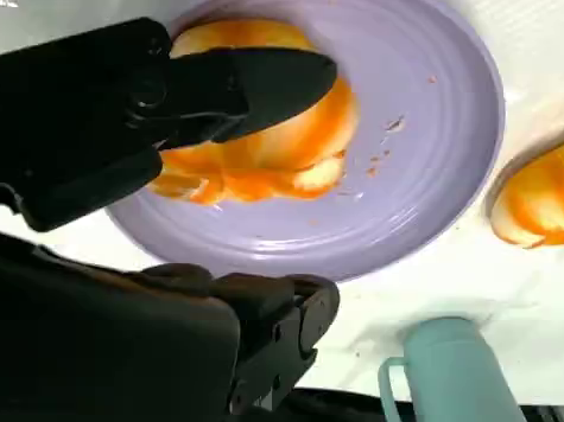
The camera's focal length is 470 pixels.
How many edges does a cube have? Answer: 12 edges
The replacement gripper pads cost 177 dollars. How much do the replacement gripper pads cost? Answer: 177 dollars
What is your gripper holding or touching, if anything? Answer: Apparently the orange-and-cream bread-like item
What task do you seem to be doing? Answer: I seem to be picking up or placing a bread-like item on a plate.
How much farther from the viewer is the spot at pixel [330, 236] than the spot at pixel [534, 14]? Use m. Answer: 0.079 m
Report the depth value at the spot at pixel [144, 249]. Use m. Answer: 0.253 m
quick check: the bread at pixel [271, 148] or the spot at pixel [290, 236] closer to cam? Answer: The bread at pixel [271, 148]
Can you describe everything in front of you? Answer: A round purple plate sits on a white surface with an orange-and-cream bread-like item and some crumbs on it, partly hidden by my black gripper. Another similar item lies off the plate at the right edge. A pale teal mug is near the bottom right.
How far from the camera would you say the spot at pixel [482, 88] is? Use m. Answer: 0.208 m
